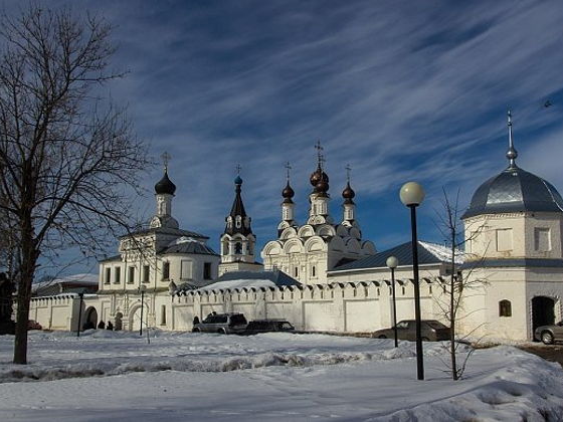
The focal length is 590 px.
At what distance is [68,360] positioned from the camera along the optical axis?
42.3 feet

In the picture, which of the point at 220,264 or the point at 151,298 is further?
the point at 220,264

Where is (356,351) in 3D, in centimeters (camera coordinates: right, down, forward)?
(188, 353, 1483)

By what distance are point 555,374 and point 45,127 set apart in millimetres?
10826

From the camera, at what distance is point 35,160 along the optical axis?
497 inches

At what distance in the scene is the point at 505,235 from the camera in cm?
2531

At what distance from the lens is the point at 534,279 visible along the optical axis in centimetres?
2460

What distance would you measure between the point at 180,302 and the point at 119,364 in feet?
99.1

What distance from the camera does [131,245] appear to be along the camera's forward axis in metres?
14.5

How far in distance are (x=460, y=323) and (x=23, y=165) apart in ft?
65.4

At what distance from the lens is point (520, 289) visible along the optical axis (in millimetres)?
24497

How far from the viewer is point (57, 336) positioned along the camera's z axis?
2736 cm

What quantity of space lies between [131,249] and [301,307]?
18.9 m

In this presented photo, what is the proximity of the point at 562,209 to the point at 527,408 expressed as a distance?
21390mm

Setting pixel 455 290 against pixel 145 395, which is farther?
pixel 455 290

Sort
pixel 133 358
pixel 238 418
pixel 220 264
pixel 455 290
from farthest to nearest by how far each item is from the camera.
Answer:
pixel 220 264 > pixel 455 290 > pixel 133 358 > pixel 238 418

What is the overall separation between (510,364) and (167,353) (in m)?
8.45

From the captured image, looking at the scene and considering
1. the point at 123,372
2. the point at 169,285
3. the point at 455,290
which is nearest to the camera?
the point at 123,372

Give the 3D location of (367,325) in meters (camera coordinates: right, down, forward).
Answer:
(4.27, 5.67, 29.28)

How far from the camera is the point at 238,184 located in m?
61.9

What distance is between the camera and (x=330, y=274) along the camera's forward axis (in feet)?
153

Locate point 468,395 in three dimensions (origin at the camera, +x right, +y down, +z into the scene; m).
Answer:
(2.06, 2.02, 6.46)

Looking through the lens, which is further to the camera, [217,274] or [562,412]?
[217,274]
